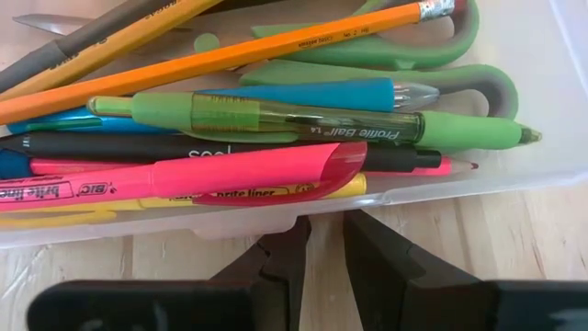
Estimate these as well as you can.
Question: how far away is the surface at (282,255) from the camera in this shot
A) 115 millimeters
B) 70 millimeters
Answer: B) 70 millimeters

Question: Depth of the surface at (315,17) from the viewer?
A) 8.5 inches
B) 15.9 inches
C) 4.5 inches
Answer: C) 4.5 inches

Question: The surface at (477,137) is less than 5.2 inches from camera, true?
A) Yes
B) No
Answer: A) Yes

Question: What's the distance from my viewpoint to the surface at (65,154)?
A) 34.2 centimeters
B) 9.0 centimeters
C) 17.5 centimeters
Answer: B) 9.0 centimeters

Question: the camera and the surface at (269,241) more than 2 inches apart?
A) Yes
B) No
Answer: A) Yes

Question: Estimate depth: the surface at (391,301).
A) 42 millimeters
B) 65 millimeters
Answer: B) 65 millimeters

